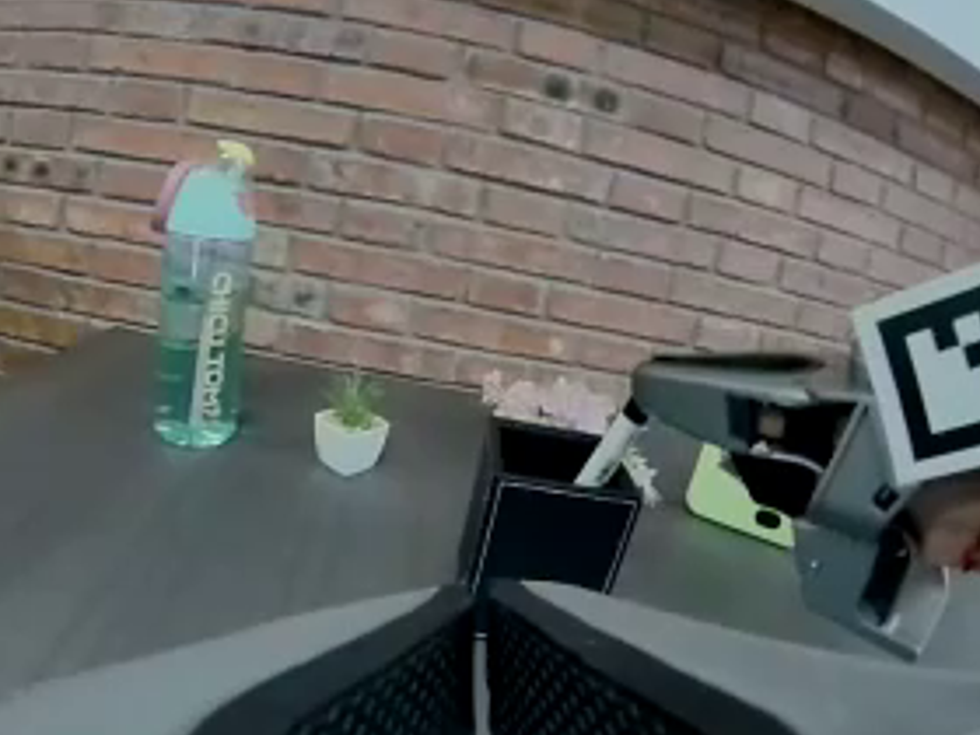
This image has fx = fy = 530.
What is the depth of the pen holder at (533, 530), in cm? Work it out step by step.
Actual size ≈ 9.6 cm
Edges: (471, 502), (630, 529)
Size in the image = √((630 - 471)² + (529 - 502)²) = 161 px
Distance from the camera = focal length · actual size / size in the image = 530 · 9.6 / 161 = 31.6 cm
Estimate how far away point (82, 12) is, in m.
0.605
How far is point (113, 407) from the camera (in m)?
0.476
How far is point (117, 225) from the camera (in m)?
0.683
